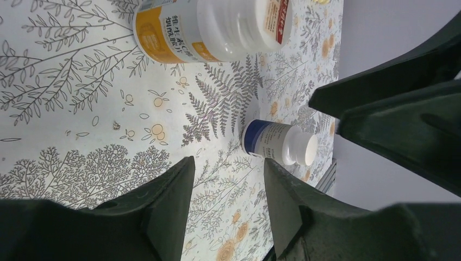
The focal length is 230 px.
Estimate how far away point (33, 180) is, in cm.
14.4
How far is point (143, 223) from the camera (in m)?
0.06
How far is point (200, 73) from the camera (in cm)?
23.7
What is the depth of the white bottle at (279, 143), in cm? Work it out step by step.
Physical size ≈ 9.3 cm
Edge pixels: (242, 137), (316, 150)
Size in the image = √((316 - 242)² + (150 - 137)²) = 75 px
Depth = focal length · physical size / size in the image = 230 · 9.3 / 75 = 28.5 cm
